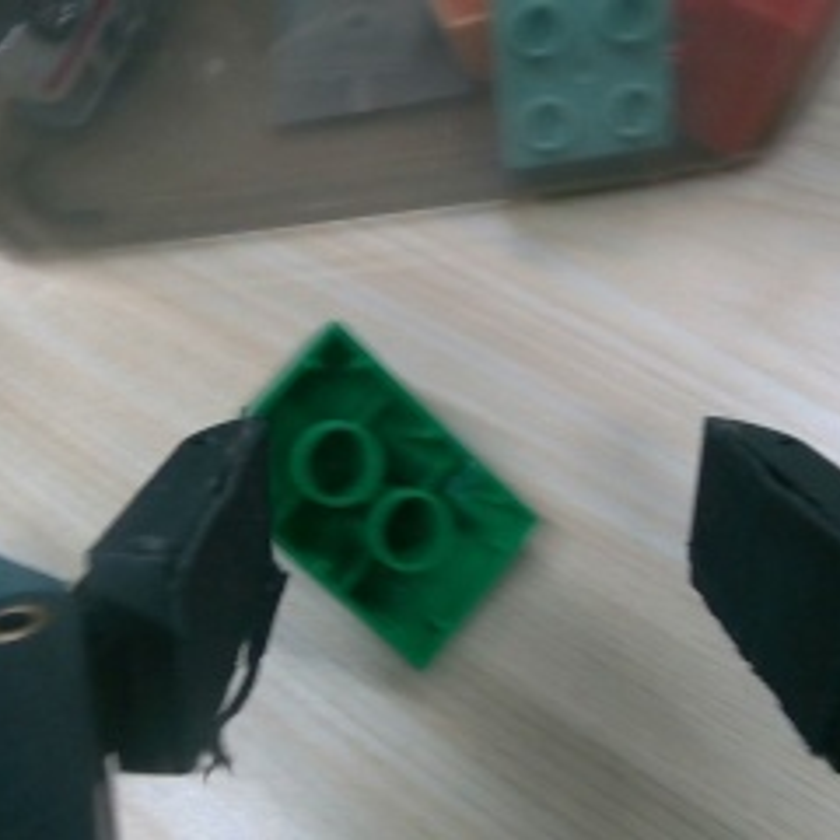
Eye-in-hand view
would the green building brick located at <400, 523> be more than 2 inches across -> no
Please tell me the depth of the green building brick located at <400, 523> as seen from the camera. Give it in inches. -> 5.0
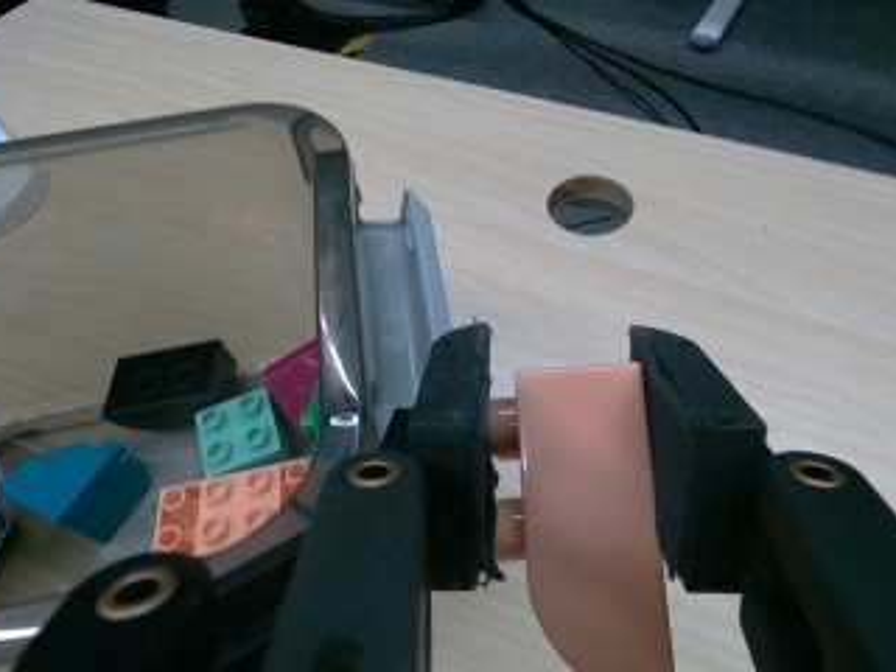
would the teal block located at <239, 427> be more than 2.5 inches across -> no
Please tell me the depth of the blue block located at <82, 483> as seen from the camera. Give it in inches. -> 9.2
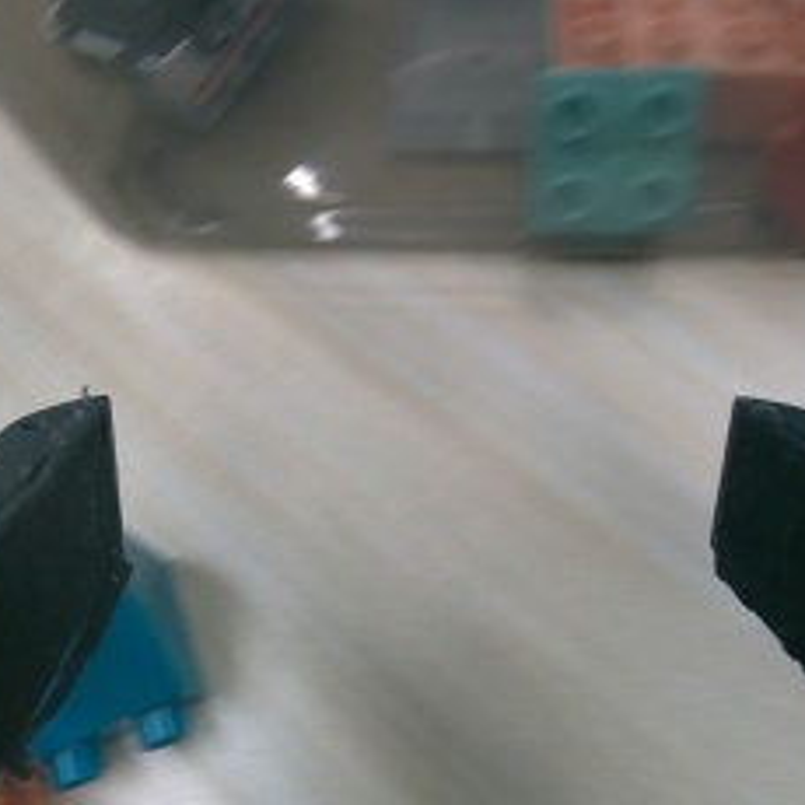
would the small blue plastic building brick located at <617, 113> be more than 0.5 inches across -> yes
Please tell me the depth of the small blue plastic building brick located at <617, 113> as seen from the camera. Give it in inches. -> 5.8
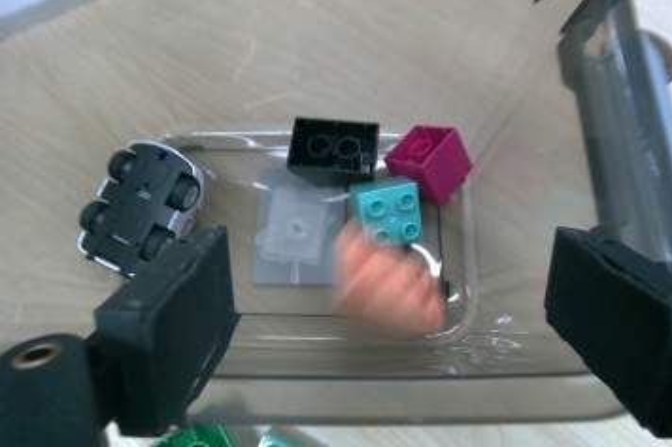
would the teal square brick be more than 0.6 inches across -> yes
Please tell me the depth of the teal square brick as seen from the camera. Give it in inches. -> 8.4
